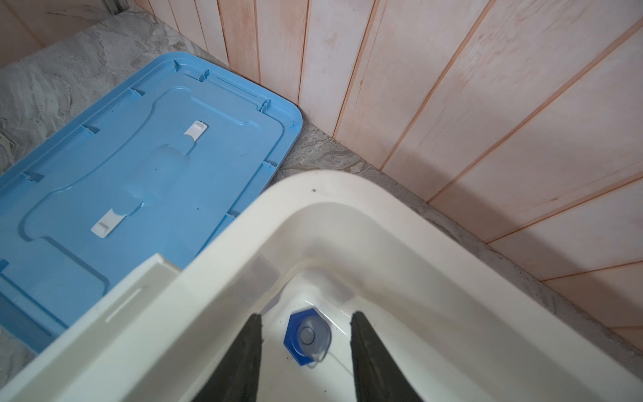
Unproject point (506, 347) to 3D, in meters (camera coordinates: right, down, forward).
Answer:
(0.068, 0.048, 0.076)

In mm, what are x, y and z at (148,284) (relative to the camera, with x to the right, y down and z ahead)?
(-63, 33, 90)

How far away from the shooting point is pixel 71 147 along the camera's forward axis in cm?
27.1

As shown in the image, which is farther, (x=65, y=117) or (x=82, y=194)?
(x=65, y=117)

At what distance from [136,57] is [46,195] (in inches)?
9.17

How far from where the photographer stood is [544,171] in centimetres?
18.5

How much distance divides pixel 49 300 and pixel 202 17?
36.2cm

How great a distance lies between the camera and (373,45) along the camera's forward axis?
8.03 inches

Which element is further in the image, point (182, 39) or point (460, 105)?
point (182, 39)

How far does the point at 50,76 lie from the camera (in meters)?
0.326

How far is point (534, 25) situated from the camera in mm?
139

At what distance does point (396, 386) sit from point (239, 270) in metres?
0.053

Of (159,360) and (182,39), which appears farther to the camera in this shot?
(182,39)

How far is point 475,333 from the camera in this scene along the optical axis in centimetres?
8.2

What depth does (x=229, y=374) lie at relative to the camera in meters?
0.064

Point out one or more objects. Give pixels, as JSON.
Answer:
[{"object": "blue-based clear cylinder", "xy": [305, 336]}]

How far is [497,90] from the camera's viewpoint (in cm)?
17.1

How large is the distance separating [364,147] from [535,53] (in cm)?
16.4
